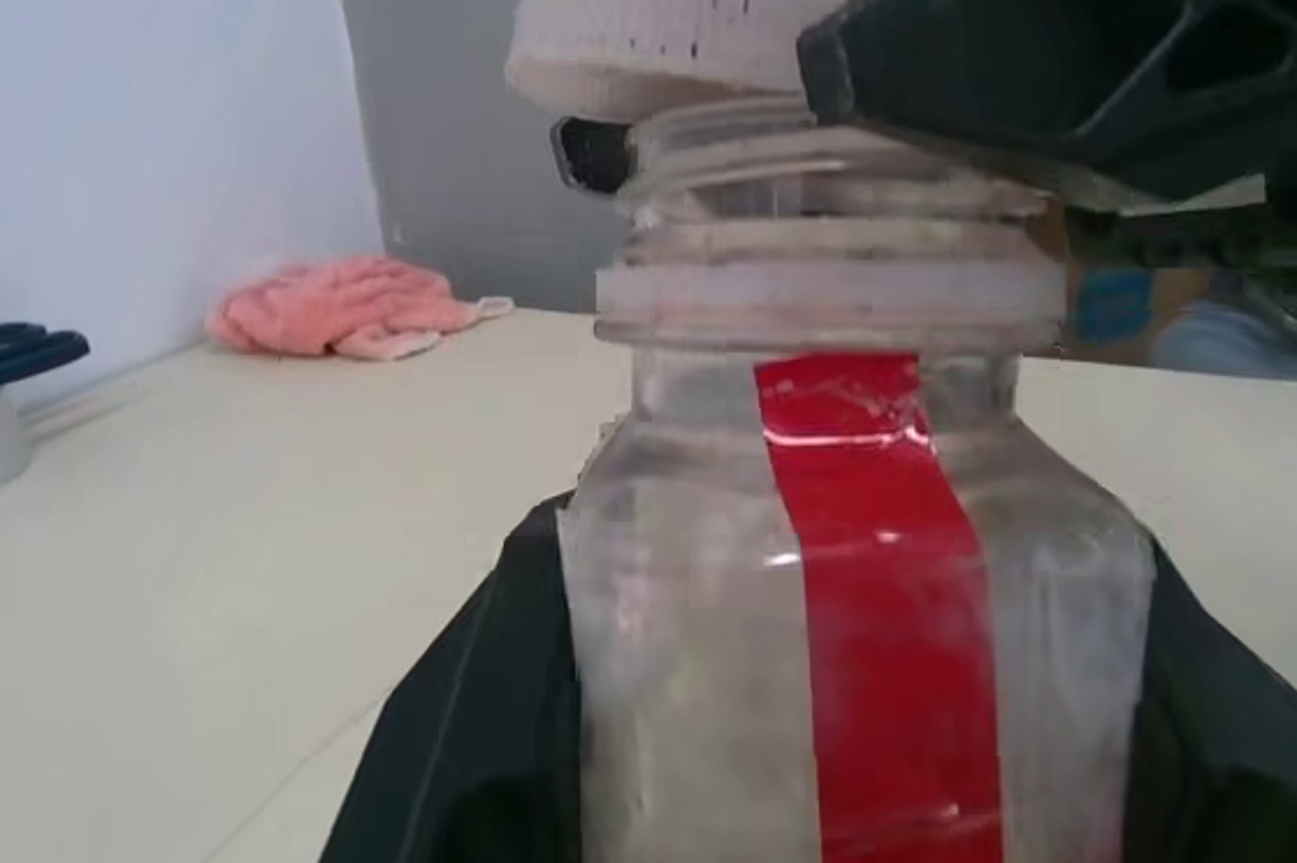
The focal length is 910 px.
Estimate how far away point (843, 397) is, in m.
0.064
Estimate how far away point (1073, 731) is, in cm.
6.0
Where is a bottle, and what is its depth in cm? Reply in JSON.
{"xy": [848, 629], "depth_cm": 5.9}
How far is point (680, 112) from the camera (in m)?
0.068
